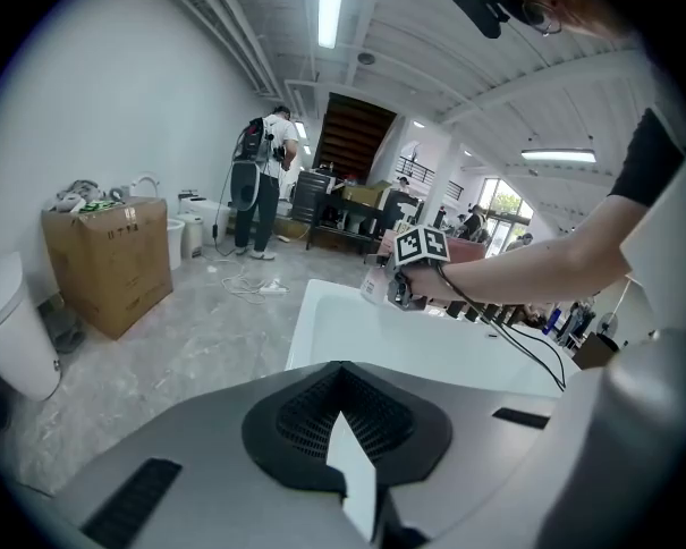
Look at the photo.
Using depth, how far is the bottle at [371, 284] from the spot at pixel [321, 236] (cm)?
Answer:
256.7 cm
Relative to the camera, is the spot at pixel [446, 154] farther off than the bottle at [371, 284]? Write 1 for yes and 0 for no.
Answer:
1
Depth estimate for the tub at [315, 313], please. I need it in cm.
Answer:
39.4 cm
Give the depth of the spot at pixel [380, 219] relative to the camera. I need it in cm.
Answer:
253.2 cm
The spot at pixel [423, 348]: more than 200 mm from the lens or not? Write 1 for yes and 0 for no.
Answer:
1
